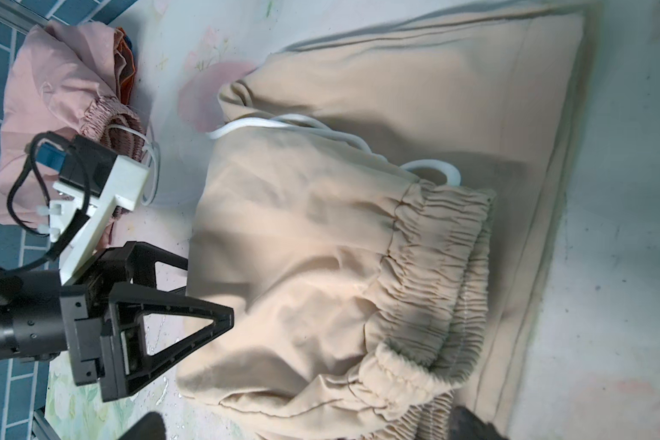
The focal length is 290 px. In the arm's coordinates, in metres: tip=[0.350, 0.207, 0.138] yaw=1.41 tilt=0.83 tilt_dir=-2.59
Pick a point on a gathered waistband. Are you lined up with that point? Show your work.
Gathered waistband: at (435, 239)
Going straight down, the gripper lands at: (374, 376)
Offset right in the image ≈ 0.031 m
Offset up in the image ≈ 0.066 m
Image right, in the arm's axes = (cos(yaw), sin(yaw)) = (cos(1.41), sin(1.41)) = (0.160, 0.987)
Image up, in the arm's axes = (-sin(yaw), cos(yaw)) = (-0.987, 0.160)
Move = offset right · image right + offset up · image up = 0.031 · (0.160, 0.987) + 0.066 · (-0.987, 0.160) = (-0.060, 0.041) m
Target = tip + move = (0.350, 0.207) + (-0.060, 0.041) = (0.290, 0.248) m
Length of the move = √((-0.060)² + 0.041²) = 0.073 m
Lined up (within 0.02 m)? 0.073 ≥ 0.02, so no
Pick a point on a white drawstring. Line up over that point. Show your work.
White drawstring: at (284, 123)
Going straight down, the gripper lands at: (374, 376)
Offset right in the image ≈ -0.067 m
Offset up in the image ≈ 0.157 m
Image right, in the arm's axes = (cos(yaw), sin(yaw)) = (cos(1.41), sin(1.41)) = (0.160, 0.987)
Image up, in the arm's axes = (-sin(yaw), cos(yaw)) = (-0.987, 0.160)
Move = offset right · image right + offset up · image up = -0.067 · (0.160, 0.987) + 0.157 · (-0.987, 0.160) = (-0.166, -0.041) m
Target = tip + move = (0.350, 0.207) + (-0.166, -0.041) = (0.184, 0.166) m
Length of the move = √((-0.166)² + (-0.041)²) = 0.171 m
Lined up to begin with (within 0.02 m)? 0.171 ≥ 0.02, so no
